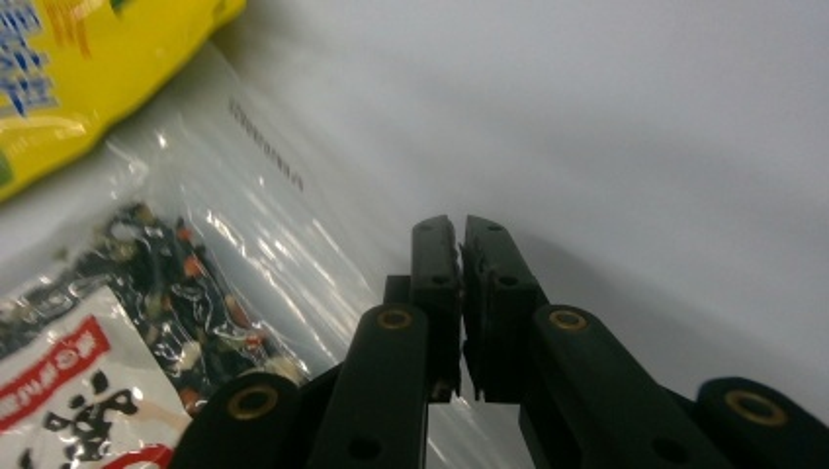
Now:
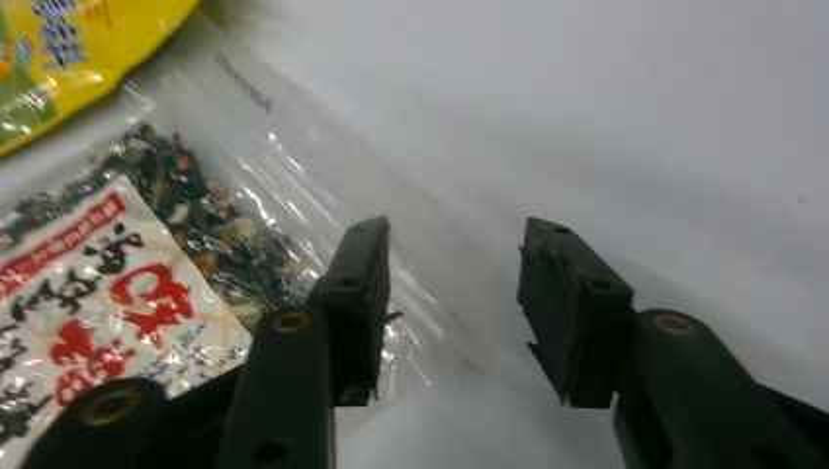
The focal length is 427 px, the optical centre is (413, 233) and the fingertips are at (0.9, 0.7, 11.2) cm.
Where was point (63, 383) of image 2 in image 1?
out of view
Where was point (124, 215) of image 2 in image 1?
[107, 358]
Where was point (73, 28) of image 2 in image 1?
[36, 56]
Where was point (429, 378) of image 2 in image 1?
out of view
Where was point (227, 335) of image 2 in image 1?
out of view
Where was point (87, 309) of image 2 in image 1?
out of view
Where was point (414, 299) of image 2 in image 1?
out of view
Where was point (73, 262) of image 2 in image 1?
[29, 440]
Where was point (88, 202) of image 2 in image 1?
[55, 330]
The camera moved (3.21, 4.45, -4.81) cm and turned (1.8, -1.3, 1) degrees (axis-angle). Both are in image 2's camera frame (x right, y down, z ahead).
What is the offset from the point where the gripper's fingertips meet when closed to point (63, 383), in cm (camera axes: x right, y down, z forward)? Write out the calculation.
Same point in image 1: out of view, so can't triangulate
Depth by eye: about 13.6 cm
Right of the camera: about -11.3 cm
Down from the camera: about 4.8 cm
From the fingertips = (right, down, depth) - fingertips = (-11.3, 4.8, 13.6) - (0.9, 0.7, 11.2) = (-12.2, 4.1, 2.4) cm
Would the fingertips close on that exact spot? no
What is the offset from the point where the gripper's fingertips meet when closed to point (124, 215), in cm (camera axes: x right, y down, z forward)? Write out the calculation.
Same point in image 1: (107, 358)
Lens distortion: small
Corrected for the turn = (107, 358) rotated by (-1.8, 1.3, -1) degrees = (121, 376)
Shift in y = 376 - 215 = 161 px
Pixels from centre = 376 - 233 = 143 px
Depth = (focal length * move down - pixels from centre * move ahead) / shift = (427 * 4.45 - 143 * (-4.81)) / 161 = (1900.15 - (-687.83)) / 161 = 2587.98 / 161 = 16.1 cm
Right of the camera = (x - centre x) * depth / focal length = (124 - 413) * 16.1 / 427 = -10.9 cm
Down from the camera = (y - centre y) * depth / focal length = (215 - 233) * 16.1 / 427 = -0.7 cm
From the fingertips = (right, down, depth) - fingertips = (-10.9, -0.7, 16.1) - (0.9, 0.7, 11.2) = (-11.8, -1.4, 4.9) cm
Would the fingertips close on that exact spot? no
